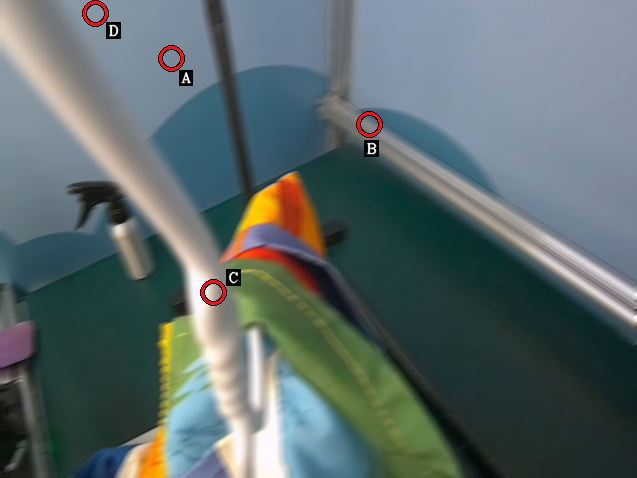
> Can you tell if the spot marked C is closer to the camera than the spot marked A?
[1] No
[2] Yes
[2] Yes
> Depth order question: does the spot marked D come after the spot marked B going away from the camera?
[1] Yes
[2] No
[2] No
